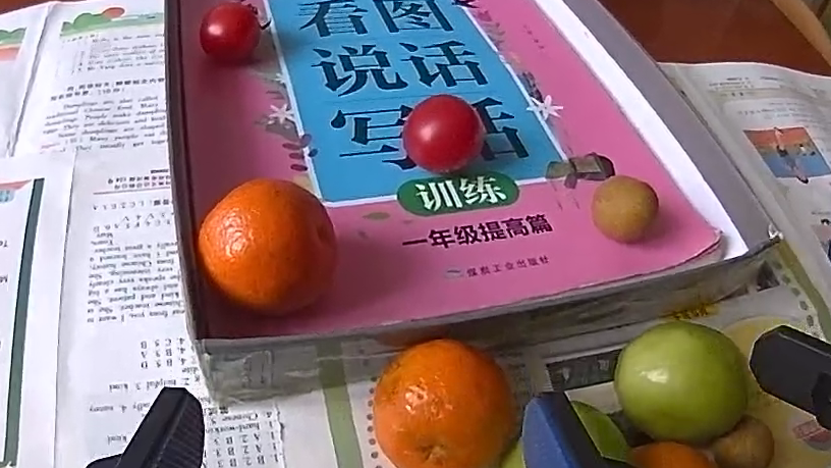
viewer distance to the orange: 17.7 cm.
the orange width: 4.2 cm.
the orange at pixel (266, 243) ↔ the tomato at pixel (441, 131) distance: 9.4 cm.
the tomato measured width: 3.2 cm.
